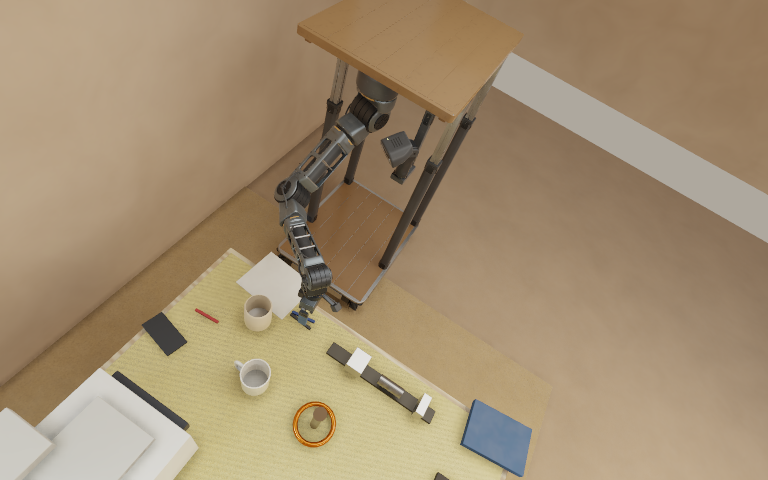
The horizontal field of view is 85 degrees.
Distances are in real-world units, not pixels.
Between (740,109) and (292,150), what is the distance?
13.537ft

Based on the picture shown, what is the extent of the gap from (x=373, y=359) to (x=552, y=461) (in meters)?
1.377

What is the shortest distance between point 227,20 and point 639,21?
3.837 m

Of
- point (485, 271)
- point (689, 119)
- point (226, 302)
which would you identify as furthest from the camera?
point (689, 119)

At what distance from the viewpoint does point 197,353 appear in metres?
1.343

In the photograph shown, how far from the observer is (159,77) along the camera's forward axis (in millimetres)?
1590

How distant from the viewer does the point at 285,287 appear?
5.066 ft

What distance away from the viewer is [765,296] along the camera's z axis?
336.2 cm

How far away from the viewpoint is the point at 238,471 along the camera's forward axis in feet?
3.919

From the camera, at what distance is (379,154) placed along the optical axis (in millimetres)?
3161

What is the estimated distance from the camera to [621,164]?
390.1cm

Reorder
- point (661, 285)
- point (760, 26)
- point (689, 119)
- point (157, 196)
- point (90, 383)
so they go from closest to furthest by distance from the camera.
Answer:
point (90, 383) < point (157, 196) < point (661, 285) < point (760, 26) < point (689, 119)

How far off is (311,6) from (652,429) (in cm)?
304.6

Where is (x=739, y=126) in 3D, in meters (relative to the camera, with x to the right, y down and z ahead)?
(3.393, -1.083, 4.000)

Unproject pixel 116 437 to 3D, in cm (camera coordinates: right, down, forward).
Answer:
(-63.4, 46.8, 99.3)

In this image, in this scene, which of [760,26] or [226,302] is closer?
[226,302]

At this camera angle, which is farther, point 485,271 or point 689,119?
point 689,119

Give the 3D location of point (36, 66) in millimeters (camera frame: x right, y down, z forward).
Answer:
(-985, -492, 1187)

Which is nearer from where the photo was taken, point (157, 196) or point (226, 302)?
point (226, 302)

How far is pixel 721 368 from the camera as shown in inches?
111.44

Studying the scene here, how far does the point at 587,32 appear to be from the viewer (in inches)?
162.05

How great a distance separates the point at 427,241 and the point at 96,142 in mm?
1891

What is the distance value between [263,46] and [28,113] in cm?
108.2
